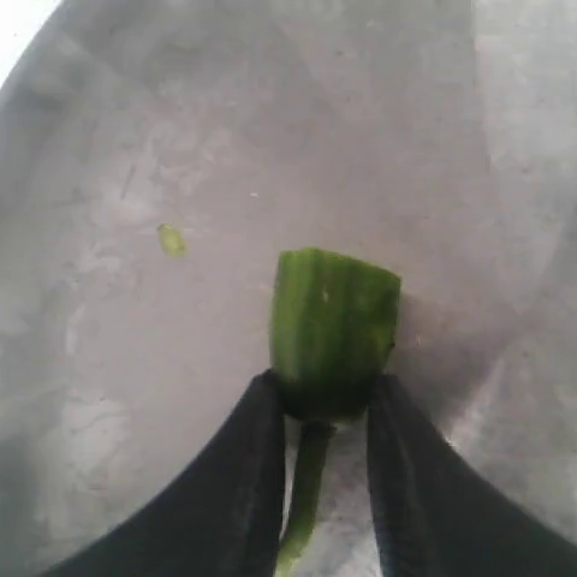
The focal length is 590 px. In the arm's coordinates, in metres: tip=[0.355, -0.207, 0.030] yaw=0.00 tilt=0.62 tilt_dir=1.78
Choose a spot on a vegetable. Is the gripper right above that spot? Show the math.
Vegetable: at (334, 326)
Going straight down, the gripper lands at: (331, 418)
Error right in the image ≈ 0.004 m
Error up in the image ≈ 0.017 m
Image right, in the arm's axes = (cos(yaw), sin(yaw)) = (cos(0.00), sin(0.00)) = (1.000, 0.000)
Image up, in the arm's axes = (-sin(yaw), cos(yaw)) = (0.000, 1.000)
Move = error right × image right + error up × image up = 0.004 × (1.000, 0.000) + 0.017 × (0.000, 1.000) = (0.004, 0.017) m
Goal = tip + move = (0.355, -0.207) + (0.004, 0.017) = (0.359, -0.190) m
Distance to move = √(0.004² + 0.017²) = 0.017 m
Lined up (within 0.02 m)? 0.017 < 0.02, so yes
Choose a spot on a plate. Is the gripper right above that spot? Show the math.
Plate: at (114, 180)
Going straight down, the gripper lands at: (331, 418)
Error right in the image ≈ -0.053 m
Error up in the image ≈ 0.057 m
Image right, in the arm's axes = (cos(yaw), sin(yaw)) = (cos(0.00), sin(0.00)) = (1.000, 0.000)
Image up, in the arm's axes = (-sin(yaw), cos(yaw)) = (0.000, 1.000)
Move = error right × image right + error up × image up = -0.053 × (1.000, 0.000) + 0.057 × (0.000, 1.000) = (-0.053, 0.057) m
Goal = tip + move = (0.355, -0.207) + (-0.053, 0.057) = (0.302, -0.150) m
Distance to move = √((-0.053)² + 0.057²) = 0.078 m
Lined up (within 0.02 m)? 0.078 ≥ 0.02, so no
